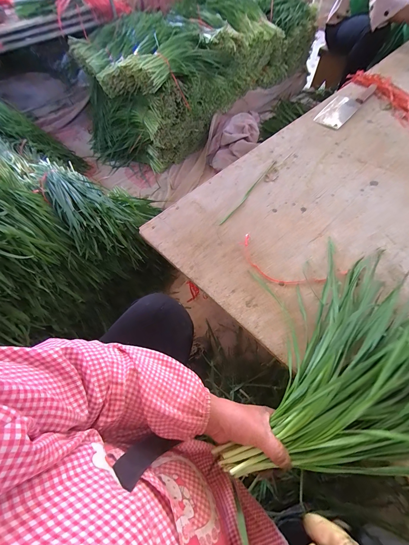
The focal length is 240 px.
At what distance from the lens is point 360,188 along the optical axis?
62.1 centimetres

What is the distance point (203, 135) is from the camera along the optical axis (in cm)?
125.1

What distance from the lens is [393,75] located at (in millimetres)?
889

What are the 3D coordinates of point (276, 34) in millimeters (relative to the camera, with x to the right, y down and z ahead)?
(315, -1048, 1075)

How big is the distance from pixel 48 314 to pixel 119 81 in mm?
977

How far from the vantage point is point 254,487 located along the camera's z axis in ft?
1.923

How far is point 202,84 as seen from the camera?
102.2cm

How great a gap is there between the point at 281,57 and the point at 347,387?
1500 millimetres

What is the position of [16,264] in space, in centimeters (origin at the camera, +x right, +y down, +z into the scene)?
(-39.7, -1.7, 51.5)

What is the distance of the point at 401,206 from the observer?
58.7cm

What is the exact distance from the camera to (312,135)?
2.381ft

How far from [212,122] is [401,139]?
2.659ft

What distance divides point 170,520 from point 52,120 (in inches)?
78.70

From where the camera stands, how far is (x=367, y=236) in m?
0.543

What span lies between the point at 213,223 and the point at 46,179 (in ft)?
1.862

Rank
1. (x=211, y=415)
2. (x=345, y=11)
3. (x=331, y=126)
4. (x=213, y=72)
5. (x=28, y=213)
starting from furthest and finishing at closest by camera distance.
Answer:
(x=345, y=11)
(x=213, y=72)
(x=331, y=126)
(x=28, y=213)
(x=211, y=415)

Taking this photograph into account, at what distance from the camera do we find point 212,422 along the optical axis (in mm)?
326

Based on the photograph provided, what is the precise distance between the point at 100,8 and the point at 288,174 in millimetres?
1294

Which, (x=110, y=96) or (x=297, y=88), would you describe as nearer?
(x=110, y=96)

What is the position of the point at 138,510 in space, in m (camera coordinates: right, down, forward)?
(-0.052, 0.187, 0.192)

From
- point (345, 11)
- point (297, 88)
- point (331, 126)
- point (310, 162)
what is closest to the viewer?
point (310, 162)

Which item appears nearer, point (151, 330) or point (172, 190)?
point (151, 330)

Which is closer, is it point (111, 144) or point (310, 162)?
point (310, 162)
